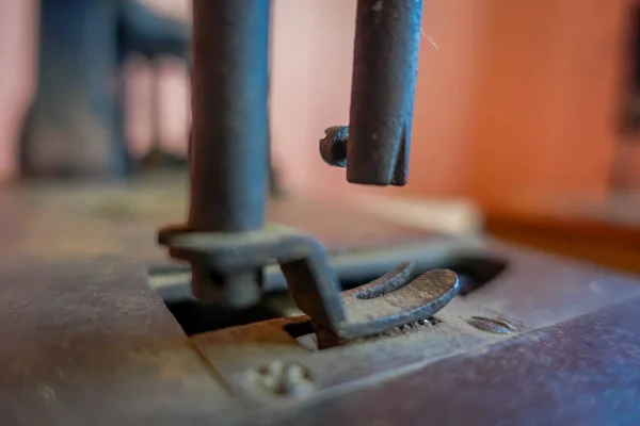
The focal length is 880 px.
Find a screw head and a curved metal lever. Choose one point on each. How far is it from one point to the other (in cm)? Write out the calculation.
Screw head: pixel (491, 325), depth ≈ 11.8 cm
Curved metal lever: pixel (320, 279), depth ≈ 10.3 cm
Difference across the image ≈ 2.4 cm
Depth difference = 11.8 - 10.3 = 1.5 cm
Distance = √(difference across the image² + depth difference²) = √(2.4² + 1.5²) = 2.8 cm
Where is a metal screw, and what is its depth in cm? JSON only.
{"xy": [284, 379], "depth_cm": 9.8}
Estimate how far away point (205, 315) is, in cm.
14.9
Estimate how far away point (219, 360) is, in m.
0.102
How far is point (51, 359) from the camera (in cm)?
10.3
